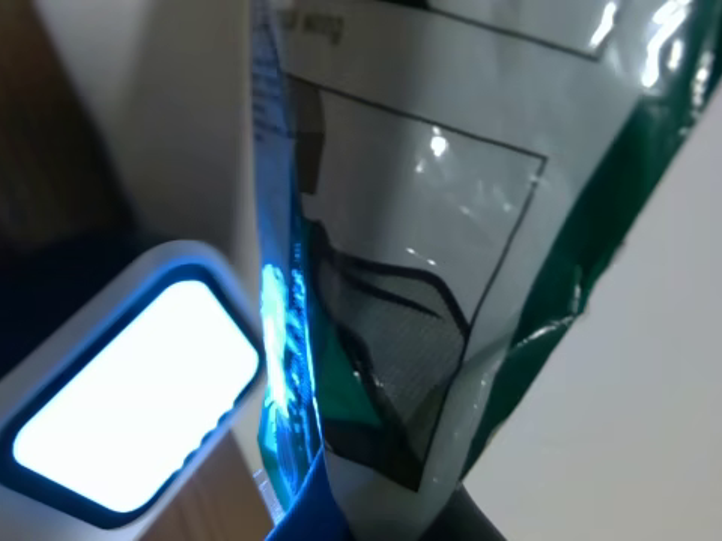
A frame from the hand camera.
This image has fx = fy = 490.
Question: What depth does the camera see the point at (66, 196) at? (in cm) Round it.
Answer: 22 centimetres

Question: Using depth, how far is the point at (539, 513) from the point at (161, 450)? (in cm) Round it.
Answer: 19 centimetres

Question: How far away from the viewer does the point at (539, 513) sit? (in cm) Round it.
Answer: 25 centimetres

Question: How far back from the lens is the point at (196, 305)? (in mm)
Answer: 169 millimetres

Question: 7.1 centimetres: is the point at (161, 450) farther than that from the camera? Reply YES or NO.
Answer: YES

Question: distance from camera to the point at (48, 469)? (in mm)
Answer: 142 millimetres

